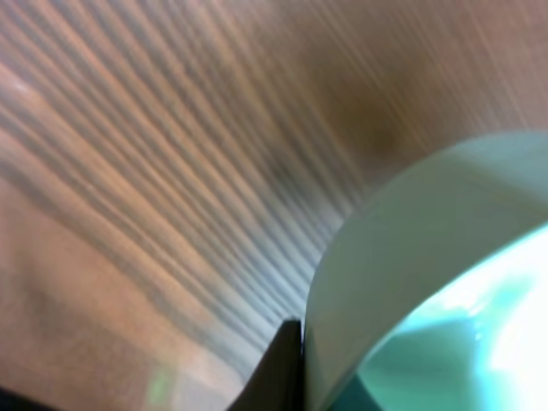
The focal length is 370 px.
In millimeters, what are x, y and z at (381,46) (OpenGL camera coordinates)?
(37, 55, -124)

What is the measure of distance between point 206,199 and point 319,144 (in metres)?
0.052

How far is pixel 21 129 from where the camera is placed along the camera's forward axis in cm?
14.4

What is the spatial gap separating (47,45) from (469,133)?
0.503 ft

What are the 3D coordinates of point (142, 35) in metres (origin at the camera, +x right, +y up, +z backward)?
(-0.043, 0.056, -0.126)

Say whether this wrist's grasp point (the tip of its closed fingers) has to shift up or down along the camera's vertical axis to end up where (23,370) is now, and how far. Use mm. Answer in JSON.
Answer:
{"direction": "down", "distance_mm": 57}

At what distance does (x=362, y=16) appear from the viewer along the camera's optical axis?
120mm

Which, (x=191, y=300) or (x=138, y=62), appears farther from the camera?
(x=191, y=300)

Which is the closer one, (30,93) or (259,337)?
(30,93)

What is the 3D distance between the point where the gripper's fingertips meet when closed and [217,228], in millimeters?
81

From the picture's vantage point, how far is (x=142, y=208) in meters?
0.160

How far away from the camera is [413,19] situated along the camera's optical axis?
12.0 cm

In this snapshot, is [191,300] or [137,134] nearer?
[137,134]

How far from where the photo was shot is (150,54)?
0.423 ft

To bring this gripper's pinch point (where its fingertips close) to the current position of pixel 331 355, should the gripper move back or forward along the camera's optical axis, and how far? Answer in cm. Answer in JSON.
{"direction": "back", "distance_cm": 2.4}

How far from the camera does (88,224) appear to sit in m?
0.165

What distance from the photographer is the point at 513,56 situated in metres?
0.124

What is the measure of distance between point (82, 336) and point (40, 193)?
0.086 metres

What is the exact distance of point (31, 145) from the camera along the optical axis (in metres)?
0.147

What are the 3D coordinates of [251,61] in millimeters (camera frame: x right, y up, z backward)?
(-7, 50, -128)

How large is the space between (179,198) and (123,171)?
2.3 centimetres

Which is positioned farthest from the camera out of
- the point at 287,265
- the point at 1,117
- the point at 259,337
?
the point at 259,337

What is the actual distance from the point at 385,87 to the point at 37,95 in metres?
0.123

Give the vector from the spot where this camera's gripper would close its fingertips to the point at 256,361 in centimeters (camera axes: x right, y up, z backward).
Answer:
(-1.8, -5.5, -11.8)

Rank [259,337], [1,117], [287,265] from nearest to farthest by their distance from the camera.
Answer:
[1,117]
[287,265]
[259,337]

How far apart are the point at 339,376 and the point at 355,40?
4.18 inches

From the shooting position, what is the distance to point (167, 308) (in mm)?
191
